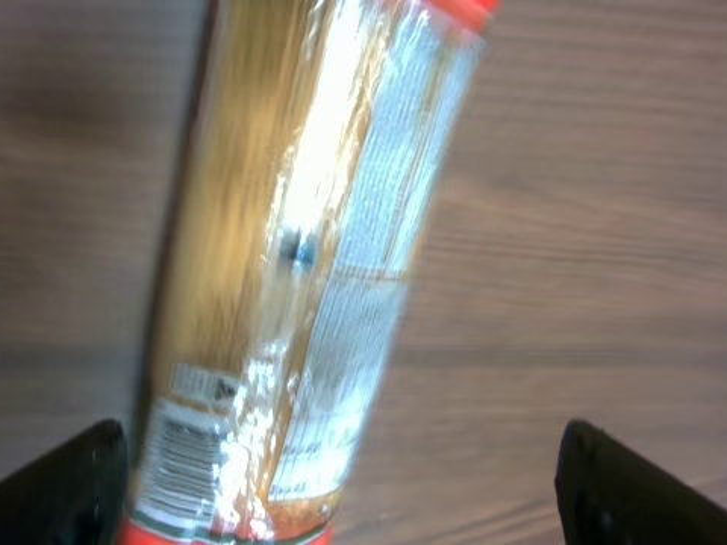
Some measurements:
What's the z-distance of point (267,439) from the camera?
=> about 14.5 cm
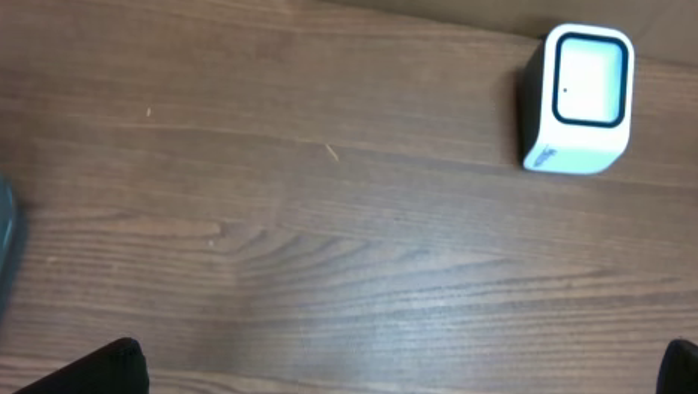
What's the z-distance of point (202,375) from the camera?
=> about 40.2 cm
